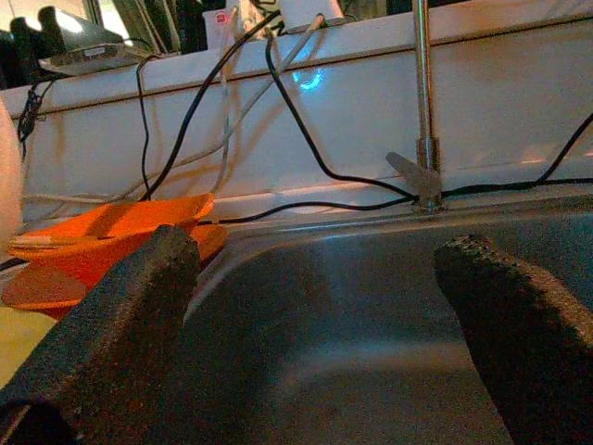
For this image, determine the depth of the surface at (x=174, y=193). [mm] 553 mm.
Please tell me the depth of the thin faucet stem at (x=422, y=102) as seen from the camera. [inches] Approximately 17.0 in.
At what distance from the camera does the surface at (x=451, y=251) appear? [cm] 9.7 cm from the camera.
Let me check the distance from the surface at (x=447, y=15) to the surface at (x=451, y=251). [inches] ~16.7 in
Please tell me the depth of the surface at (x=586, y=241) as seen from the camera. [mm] 374 mm, roughly.
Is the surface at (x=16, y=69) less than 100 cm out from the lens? Yes.
